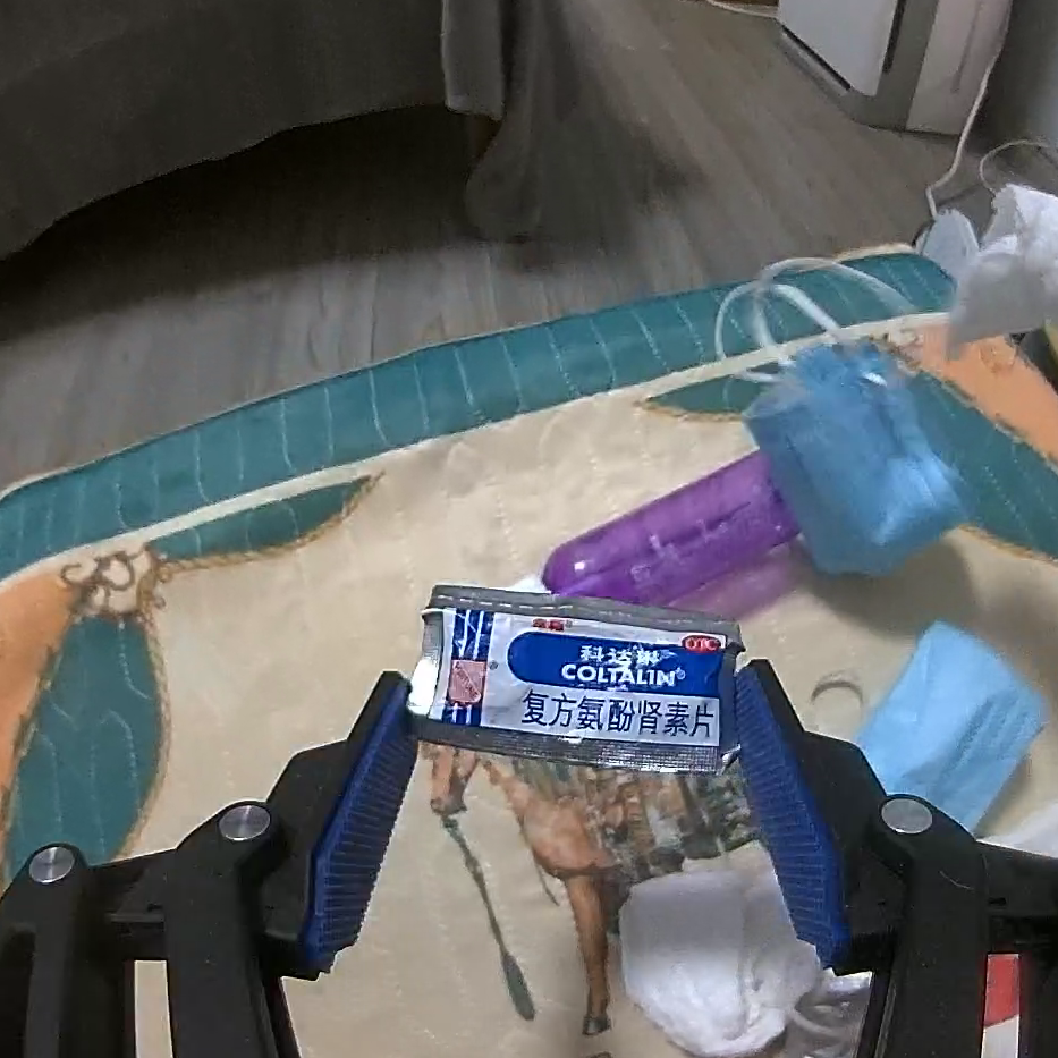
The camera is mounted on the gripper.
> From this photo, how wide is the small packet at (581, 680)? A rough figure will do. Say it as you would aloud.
Three centimetres.
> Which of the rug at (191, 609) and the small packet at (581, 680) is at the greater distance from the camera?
The rug.
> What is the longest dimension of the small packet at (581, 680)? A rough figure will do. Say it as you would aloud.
Five centimetres.
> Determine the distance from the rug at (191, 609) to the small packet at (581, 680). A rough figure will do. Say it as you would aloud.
Eighteen centimetres.
